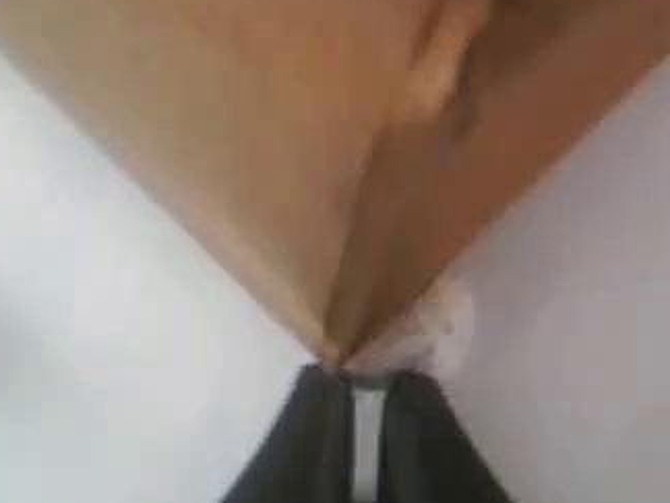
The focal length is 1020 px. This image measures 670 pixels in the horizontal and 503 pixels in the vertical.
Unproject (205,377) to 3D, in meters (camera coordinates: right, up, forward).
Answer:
(-0.016, -0.016, 0.131)

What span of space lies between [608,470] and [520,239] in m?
0.03

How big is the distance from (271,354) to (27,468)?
0.03 m

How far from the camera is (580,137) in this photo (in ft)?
0.46

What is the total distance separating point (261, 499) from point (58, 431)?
4.8 centimetres

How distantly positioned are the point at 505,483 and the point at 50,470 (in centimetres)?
5.6

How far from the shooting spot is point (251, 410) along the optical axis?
131 mm

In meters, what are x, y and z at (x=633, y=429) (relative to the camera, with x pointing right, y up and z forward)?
(0.039, -0.023, 0.134)

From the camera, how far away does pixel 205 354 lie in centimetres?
13.2

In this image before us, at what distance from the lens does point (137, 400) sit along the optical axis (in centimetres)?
13.0

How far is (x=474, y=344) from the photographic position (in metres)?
0.14

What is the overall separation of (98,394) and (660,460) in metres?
0.07

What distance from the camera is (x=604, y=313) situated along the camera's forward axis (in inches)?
5.41

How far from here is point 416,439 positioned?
101 millimetres

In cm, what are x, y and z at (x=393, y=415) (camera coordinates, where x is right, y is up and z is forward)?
(0.6, -1.7, 10.7)

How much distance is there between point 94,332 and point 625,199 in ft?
0.24

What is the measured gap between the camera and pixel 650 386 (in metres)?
0.14

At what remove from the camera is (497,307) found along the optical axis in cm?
13.7
